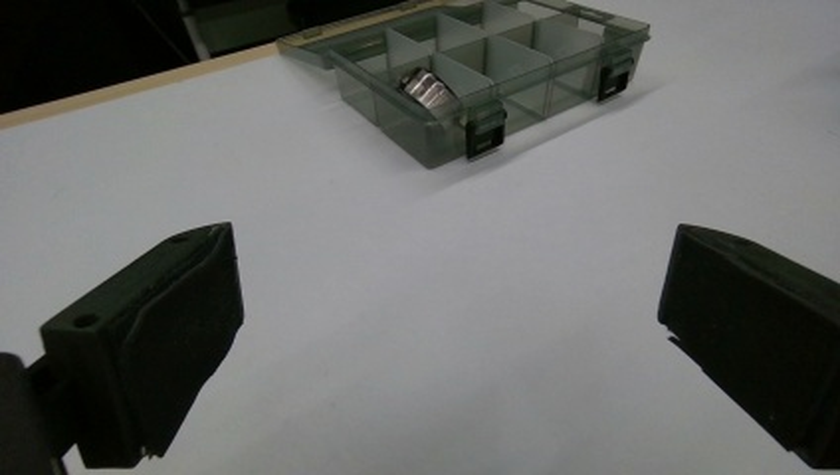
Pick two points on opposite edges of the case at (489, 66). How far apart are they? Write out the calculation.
Physical size ≈ 21.7 cm
Edge pixels: (352, 105), (642, 24)
Apparent size = √((642 − 352)² + (105 − 24)²) = 301 px
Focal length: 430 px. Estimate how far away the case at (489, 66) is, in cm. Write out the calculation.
Depth = focal length × physical size ÷ apparent size = 430 × 21.7 ÷ 301 = 31.0 cm
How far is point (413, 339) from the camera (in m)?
0.177
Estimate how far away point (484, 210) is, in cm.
23.2
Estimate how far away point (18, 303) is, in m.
0.203
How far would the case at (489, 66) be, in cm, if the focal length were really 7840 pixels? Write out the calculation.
Depth = focal length × physical size ÷ apparent size = 7840 × 21.7 ÷ 301 = 565.2 cm
